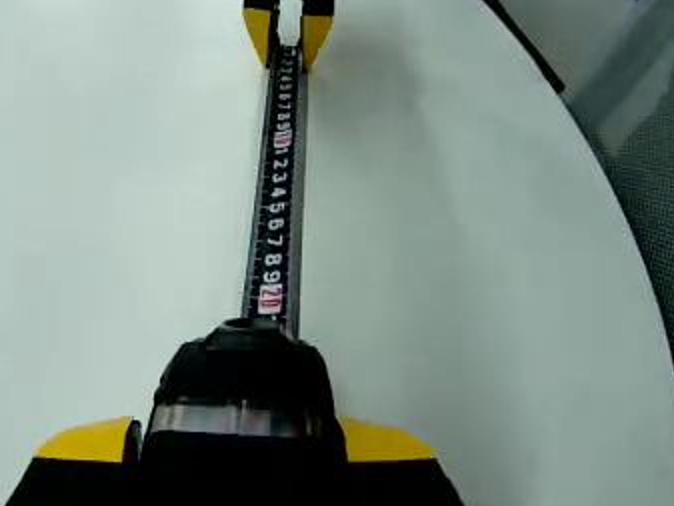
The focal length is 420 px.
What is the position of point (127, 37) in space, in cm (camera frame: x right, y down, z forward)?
(-18.0, -19.4, 30.2)

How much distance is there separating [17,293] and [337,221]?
0.168 m

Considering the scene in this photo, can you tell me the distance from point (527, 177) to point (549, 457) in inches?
6.98

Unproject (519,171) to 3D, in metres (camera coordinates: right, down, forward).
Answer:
(0.127, -0.053, 0.265)

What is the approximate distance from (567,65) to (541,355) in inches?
88.53

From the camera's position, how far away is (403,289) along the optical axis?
0.199 m

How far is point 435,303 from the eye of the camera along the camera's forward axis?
7.77 inches

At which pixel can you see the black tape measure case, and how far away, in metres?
[235, 449], 0.079 metres

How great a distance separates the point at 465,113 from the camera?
29.2 cm

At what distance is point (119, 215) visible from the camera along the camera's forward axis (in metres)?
0.196

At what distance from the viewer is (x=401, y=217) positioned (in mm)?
224

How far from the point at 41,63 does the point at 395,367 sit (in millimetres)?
364

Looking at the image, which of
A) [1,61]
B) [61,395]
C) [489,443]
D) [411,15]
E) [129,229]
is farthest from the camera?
[411,15]

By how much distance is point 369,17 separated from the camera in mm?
369

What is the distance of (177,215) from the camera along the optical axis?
0.662 feet

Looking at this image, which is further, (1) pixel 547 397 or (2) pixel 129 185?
(2) pixel 129 185

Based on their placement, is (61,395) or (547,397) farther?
(547,397)

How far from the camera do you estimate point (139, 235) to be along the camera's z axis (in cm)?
19.1
